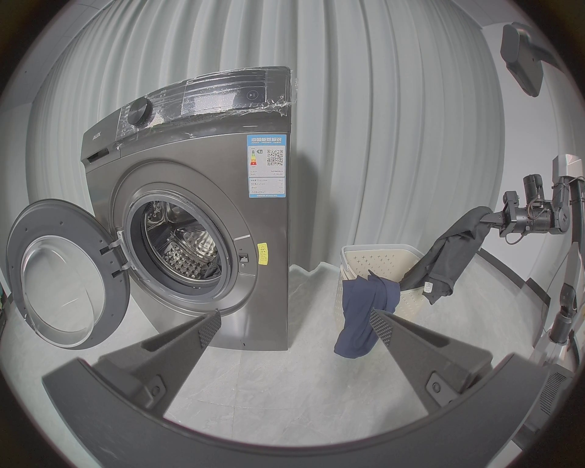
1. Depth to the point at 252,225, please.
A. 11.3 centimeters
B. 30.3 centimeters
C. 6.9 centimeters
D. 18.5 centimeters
B
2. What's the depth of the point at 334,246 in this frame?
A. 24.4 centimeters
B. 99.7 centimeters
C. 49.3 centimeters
B
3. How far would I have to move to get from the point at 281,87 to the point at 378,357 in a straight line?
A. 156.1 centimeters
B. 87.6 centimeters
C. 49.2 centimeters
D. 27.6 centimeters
B
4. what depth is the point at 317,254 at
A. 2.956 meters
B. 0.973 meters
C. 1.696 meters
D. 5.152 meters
B
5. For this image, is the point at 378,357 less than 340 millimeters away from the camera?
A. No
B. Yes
A
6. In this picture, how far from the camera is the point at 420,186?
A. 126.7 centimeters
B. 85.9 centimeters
B
